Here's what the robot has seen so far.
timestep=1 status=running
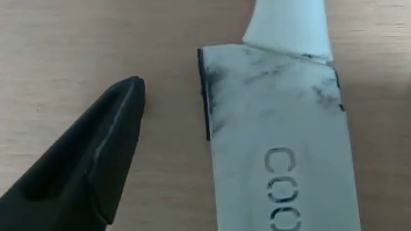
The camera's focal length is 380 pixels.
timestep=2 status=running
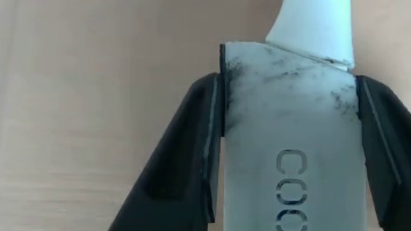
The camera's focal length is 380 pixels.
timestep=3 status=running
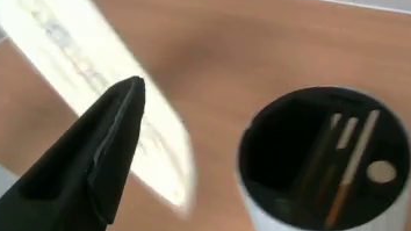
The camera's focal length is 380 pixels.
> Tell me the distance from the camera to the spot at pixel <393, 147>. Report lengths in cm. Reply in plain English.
29.7 centimetres or so.
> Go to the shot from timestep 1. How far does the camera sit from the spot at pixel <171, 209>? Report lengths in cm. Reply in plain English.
It's 13.5 centimetres away.
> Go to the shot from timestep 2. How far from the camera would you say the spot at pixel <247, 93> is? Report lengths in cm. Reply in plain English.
Estimated at 12.2 centimetres.
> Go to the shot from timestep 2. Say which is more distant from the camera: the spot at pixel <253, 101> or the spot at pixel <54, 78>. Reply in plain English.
It's the spot at pixel <54, 78>.
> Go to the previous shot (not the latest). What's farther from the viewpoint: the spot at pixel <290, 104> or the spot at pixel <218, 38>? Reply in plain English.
I'd go with the spot at pixel <218, 38>.
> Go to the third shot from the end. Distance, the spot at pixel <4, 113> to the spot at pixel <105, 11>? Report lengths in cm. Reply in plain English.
Just about 5.5 centimetres.
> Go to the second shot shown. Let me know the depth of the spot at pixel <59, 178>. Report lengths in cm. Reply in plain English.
Its depth is about 18.1 centimetres.
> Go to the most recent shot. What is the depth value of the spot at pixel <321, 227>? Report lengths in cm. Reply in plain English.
Roughly 27.4 centimetres from the viewpoint.
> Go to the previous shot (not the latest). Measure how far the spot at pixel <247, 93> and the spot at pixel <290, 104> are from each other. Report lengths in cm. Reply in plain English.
It's about 1.4 centimetres.
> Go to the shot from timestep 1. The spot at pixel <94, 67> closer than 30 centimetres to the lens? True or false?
True
